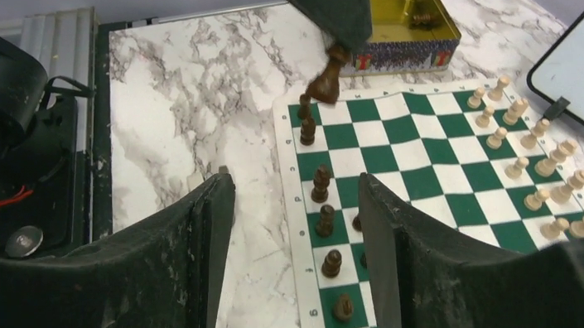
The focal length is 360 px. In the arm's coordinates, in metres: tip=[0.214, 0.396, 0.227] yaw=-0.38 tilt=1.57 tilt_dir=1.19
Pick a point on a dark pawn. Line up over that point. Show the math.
Dark pawn: at (324, 228)
Where the gripper would land: (285, 312)
Offset right in the picture ≈ 0.034 m
Offset up in the picture ≈ 0.071 m
Picture right, in the arm's axes = (cos(yaw), sin(yaw)) = (cos(-0.38), sin(-0.38)) = (0.929, -0.371)
Picture up, in the arm's axes = (-sin(yaw), cos(yaw)) = (0.371, 0.929)
Move = offset right · picture right + offset up · picture up = 0.034 · (0.929, -0.371) + 0.071 · (0.371, 0.929) = (0.058, 0.053) m
Goal = tip + move = (0.214, 0.396) + (0.058, 0.053) = (0.272, 0.449) m
Distance to move = √(0.058² + 0.053²) = 0.079 m
Already lined up (within 0.02 m)? 0.079 ≥ 0.02, so no
